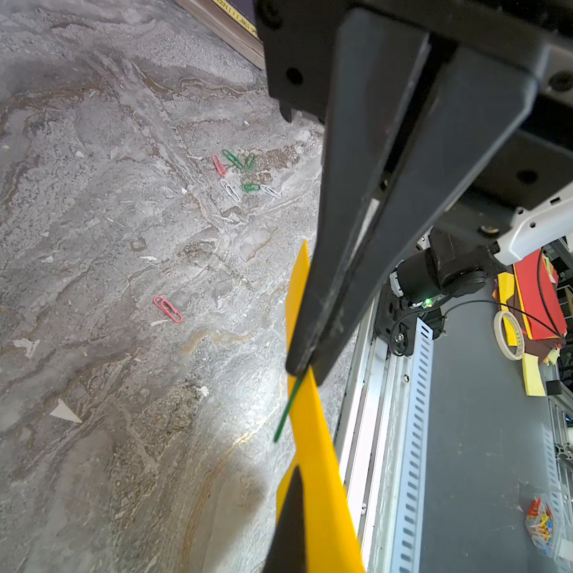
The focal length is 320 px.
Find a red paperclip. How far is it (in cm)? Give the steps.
Position in the image: (162, 303)
Edge pixels: (154, 297), (181, 320)
Apparent size = sqrt((181 - 154)^2 + (320 - 297)^2) = 35 px
Physical size ≈ 2.8 cm
Depth = focal length * physical size / apparent size = 320 * 2.8 / 35 = 25.6 cm
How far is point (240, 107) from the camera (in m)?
0.399
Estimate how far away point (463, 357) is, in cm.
52.1
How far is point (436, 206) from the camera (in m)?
0.073
